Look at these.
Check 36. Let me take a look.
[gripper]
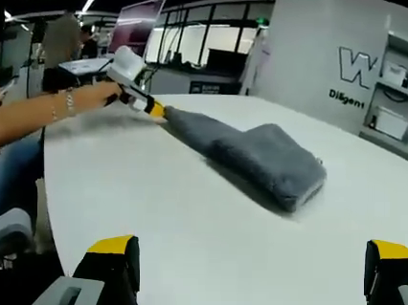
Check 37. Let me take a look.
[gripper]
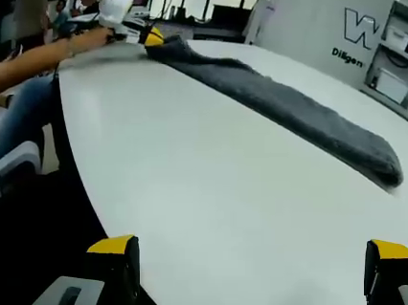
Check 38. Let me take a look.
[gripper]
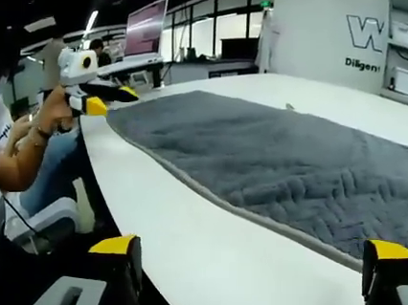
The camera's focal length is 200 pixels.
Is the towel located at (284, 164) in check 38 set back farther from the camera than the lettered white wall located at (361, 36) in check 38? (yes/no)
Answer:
No.
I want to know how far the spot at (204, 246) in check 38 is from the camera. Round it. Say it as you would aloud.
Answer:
Sixteen centimetres.
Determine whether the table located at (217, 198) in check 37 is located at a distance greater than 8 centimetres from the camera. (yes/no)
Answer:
Yes.
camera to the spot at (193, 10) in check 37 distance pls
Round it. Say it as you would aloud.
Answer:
Four hundred nineteen centimetres.
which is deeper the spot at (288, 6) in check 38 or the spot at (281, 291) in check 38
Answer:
The spot at (288, 6) in check 38.
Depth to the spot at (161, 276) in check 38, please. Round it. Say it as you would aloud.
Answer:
Thirteen centimetres.
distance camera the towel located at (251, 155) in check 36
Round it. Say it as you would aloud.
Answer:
Thirty-two centimetres.
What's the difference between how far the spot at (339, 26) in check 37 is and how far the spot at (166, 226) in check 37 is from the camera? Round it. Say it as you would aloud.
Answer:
One hundred sixty-eight centimetres.
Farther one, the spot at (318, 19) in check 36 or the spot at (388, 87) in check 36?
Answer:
The spot at (318, 19) in check 36.
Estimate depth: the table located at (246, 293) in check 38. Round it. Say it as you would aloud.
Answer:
Eleven centimetres.
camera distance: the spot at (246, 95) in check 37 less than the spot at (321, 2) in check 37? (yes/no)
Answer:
Yes.
